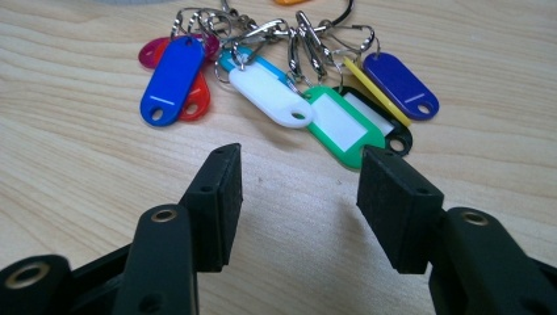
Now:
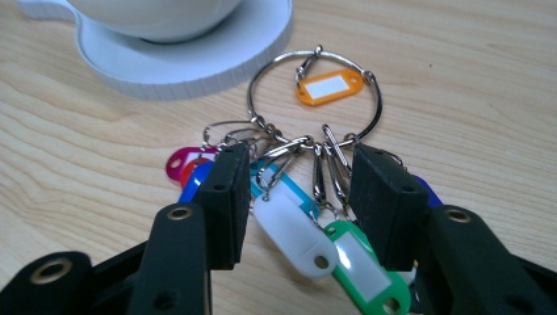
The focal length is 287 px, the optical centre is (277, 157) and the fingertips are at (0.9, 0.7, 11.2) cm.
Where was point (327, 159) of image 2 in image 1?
[302, 41]
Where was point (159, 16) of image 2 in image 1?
out of view
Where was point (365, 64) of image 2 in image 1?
out of view
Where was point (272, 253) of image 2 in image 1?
[250, 121]
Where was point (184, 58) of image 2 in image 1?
out of view
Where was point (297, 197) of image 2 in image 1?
[274, 74]
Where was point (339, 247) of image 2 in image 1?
[315, 108]
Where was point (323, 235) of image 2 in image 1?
[300, 97]
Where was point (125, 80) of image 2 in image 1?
out of view
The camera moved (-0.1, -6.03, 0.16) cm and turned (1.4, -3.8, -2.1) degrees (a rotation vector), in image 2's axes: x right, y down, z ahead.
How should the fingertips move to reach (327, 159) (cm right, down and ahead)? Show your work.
Match in image 1: (302, 41)
Lens distortion: small
Without the rotation = (302, 41) rotated by (-1.4, 3.8, 2.1) degrees = (325, 49)
Parallax in y = 49 - 159 = -110 px
Pixels from centre = 49 - 157 = -108 px
Depth = (focal length × move down - pixels from centre × move ahead) / parallax = (287 × (-6.03) - (-108) × 0.16) / (-110) = (-1730.61 - (-17.28)) / (-110) = -1713.33 / (-110) = 15.6 cm
Right of the camera = (x - centre x) × depth / focal length = (327 - 277) × 15.6 / 287 = 2.7 cm
Down from the camera = (y - centre y) × depth / focal length = (159 - 157) × 15.6 / 287 = 0.1 cm
From the fingertips = (right, down, depth) - fingertips = (2.7, 0.1, 15.6) - (0.9, 0.7, 11.2) = (1.8, -0.6, 4.4) cm
Between the fingers? no
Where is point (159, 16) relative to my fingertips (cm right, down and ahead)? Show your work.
Match in image 1: out of view, so can't triangulate
Estimated depth ≈ 16.1 cm
Right of the camera = (x - centre x) × depth / focal length = (159 - 277) × 16.1 / 287 = -6.6 cm
Down from the camera = (y - centre y) × depth / focal length = (16 - 157) × 16.1 / 287 = -7.9 cm
From the fingertips = (right, down, depth) - fingertips = (-6.6, -7.9, 16.1) - (0.9, 0.7, 11.2) = (-7.5, -8.6, 4.9) cm
Between the fingers? no
